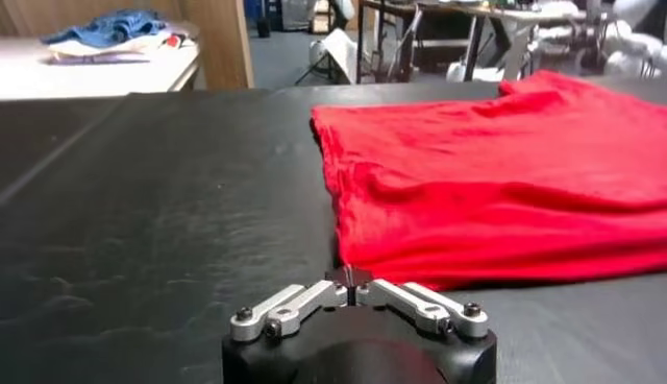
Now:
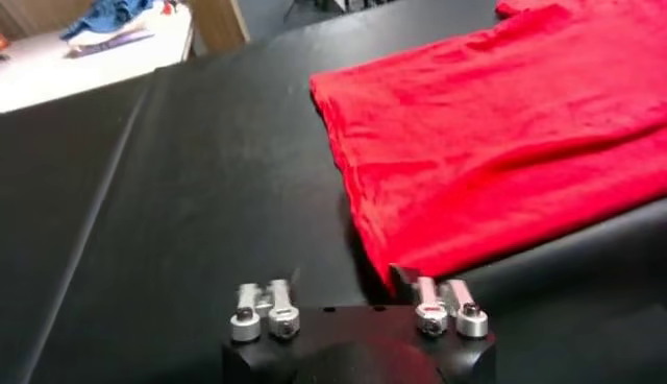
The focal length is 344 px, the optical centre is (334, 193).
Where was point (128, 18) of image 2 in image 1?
[126, 39]
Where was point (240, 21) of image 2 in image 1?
[248, 69]
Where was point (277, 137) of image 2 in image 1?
[247, 207]
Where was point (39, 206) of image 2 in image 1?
out of view
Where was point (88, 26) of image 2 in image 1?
[77, 37]
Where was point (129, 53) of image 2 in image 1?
[113, 72]
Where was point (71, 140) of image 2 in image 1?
out of view
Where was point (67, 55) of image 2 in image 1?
[43, 61]
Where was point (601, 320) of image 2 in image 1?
out of view
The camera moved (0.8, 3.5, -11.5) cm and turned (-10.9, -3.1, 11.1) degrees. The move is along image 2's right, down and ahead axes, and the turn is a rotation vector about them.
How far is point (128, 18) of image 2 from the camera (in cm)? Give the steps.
Same point in image 1: (126, 39)
Lens distortion: small
Without the rotation = (126, 39) rotated by (10.9, 3.1, -11.1) degrees = (98, 6)
Disparity in x = 98 − 128 = -30 px
Pixels from centre = 98 − 334 = -236 px
Depth = (focal length × move right − pixels from centre × move ahead) ÷ disparity = (344 × 0.8 − (-236) × (-11.5)) ÷ (-30) = (275.2 − 2714) ÷ (-30) = -2438.8 ÷ (-30) = 81.3 cm
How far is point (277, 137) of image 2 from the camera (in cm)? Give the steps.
Same point in image 1: (247, 207)
Lens distortion: small
Without the rotation = (247, 207) rotated by (10.9, 3.1, -11.1) degrees = (264, 157)
Disparity in y = 157 − 137 = 20 px
Pixels from centre = 157 − 193 = -36 px
Depth = (focal length × move down − pixels from centre × move ahead) ÷ disparity = (344 × 3.5 − (-36) × (-11.5)) ÷ 20 = (1204 − 414) ÷ 20 = 790 ÷ 20 = 39.5 cm
